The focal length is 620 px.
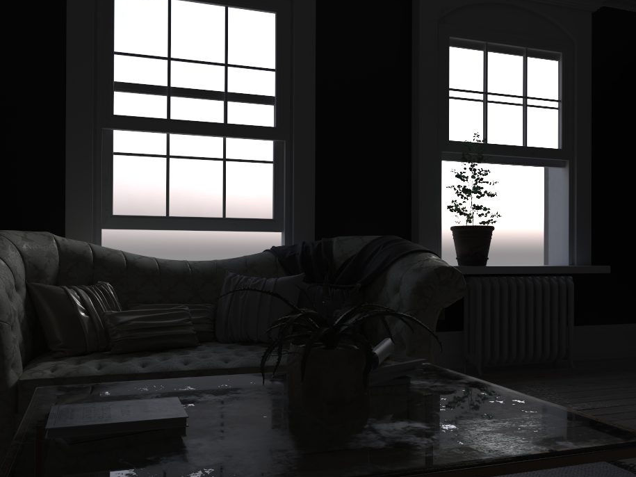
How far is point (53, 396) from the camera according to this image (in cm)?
185

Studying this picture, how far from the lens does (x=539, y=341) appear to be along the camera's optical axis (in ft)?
17.4

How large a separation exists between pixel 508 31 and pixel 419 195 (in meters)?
1.78

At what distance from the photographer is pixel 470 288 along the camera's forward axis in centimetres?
522

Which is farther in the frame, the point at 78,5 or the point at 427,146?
the point at 427,146

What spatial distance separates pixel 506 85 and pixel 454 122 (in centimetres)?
65

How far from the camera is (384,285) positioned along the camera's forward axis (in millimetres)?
3864

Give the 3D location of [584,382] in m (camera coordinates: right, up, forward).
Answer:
(2.11, -1.14, 4.84)

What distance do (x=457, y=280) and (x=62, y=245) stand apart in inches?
93.5

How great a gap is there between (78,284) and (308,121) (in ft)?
7.17

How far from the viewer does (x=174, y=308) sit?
3660mm

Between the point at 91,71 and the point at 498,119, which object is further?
the point at 498,119

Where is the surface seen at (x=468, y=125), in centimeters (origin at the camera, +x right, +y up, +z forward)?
(133, 100, 548)

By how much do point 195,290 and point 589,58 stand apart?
14.3ft

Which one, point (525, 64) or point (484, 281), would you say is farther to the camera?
point (525, 64)

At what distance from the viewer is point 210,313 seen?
3.90 m

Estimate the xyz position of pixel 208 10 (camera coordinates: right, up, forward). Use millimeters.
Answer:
(-829, 1728, 4720)

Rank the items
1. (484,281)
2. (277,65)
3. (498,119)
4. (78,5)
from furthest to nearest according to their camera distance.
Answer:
(498,119), (484,281), (277,65), (78,5)

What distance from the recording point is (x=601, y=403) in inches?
164

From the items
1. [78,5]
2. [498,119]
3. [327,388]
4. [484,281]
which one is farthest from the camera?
[498,119]

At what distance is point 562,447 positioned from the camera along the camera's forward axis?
1.38 m

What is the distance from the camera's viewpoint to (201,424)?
5.08 feet

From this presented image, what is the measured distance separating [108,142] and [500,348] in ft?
11.8
